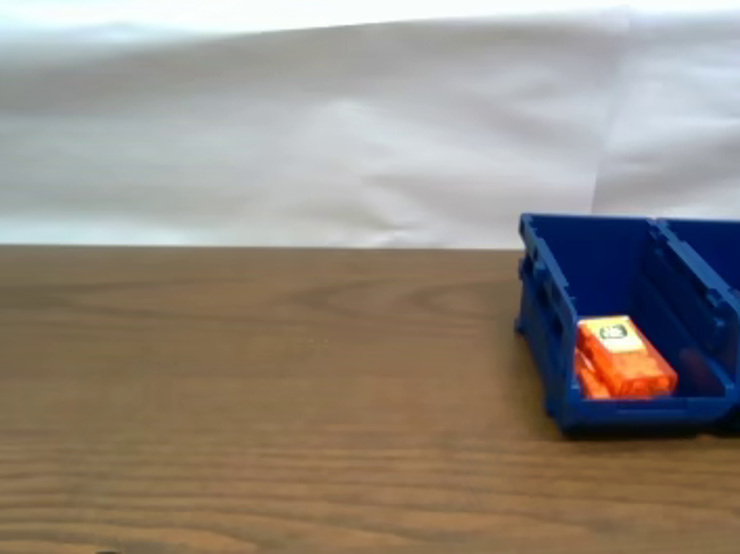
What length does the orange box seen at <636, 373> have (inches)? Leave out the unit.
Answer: 2.4
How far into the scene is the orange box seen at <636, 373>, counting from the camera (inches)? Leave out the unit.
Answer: 15.1
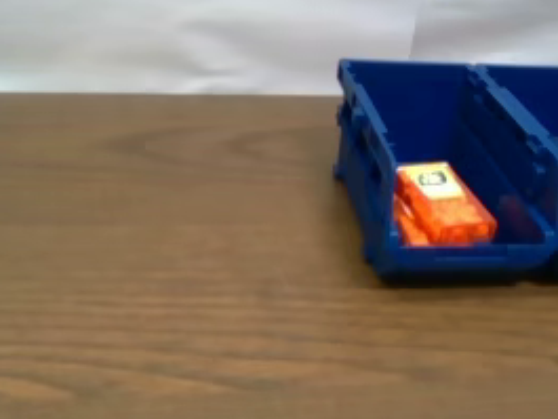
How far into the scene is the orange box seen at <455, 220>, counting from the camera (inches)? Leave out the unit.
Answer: 15.1
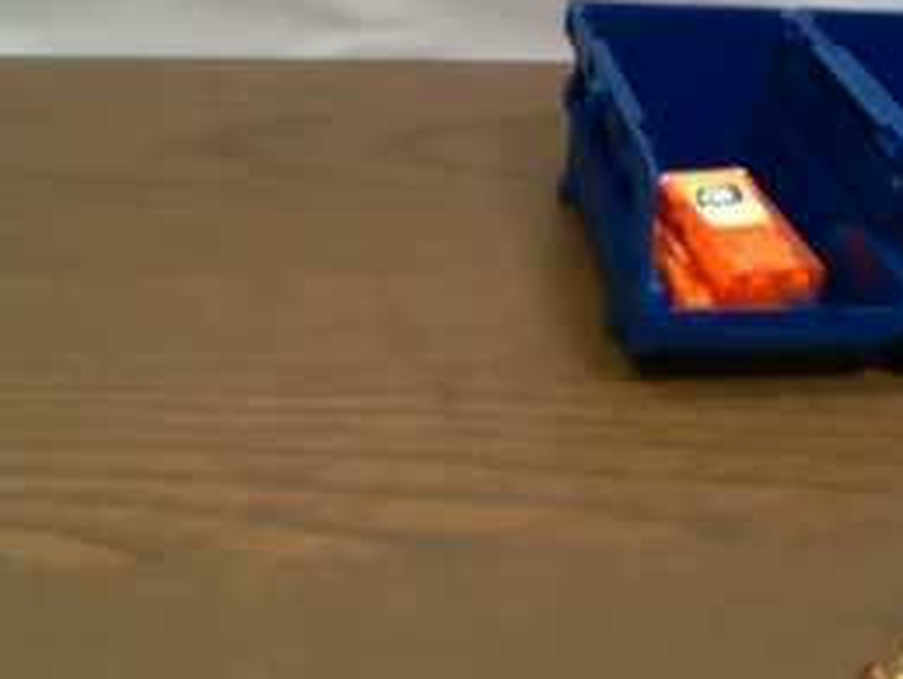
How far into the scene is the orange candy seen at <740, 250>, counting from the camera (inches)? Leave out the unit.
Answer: 15.4
